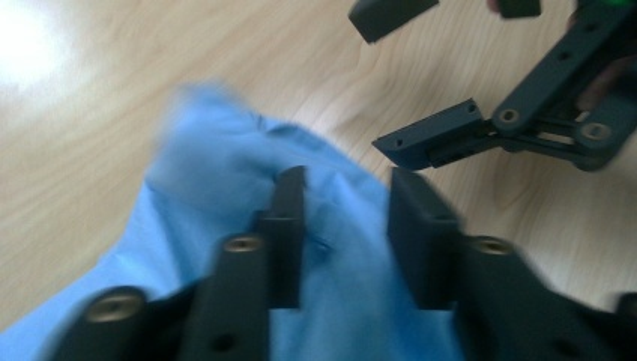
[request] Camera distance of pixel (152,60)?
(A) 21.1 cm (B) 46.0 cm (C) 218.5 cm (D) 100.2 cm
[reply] A
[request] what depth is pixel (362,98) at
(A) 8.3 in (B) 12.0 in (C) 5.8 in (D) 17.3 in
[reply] A
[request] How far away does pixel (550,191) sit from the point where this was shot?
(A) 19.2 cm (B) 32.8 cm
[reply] A
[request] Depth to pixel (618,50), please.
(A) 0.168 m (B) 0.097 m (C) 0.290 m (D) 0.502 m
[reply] B
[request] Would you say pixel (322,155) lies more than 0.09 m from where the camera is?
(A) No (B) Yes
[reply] B
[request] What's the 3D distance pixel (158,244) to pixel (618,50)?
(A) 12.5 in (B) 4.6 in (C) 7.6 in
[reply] C
